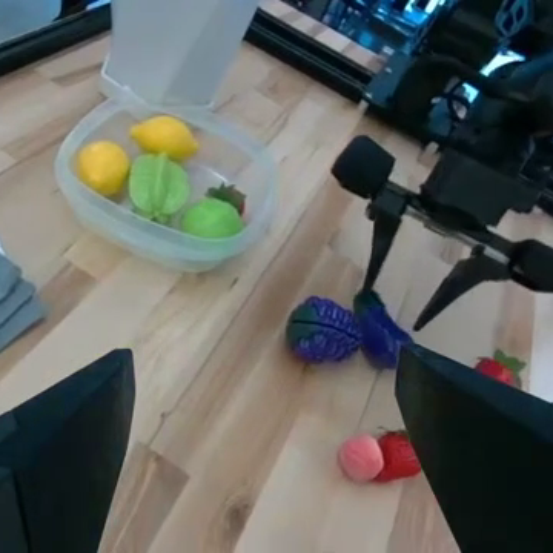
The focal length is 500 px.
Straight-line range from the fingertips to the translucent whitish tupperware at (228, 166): 424 millimetres.
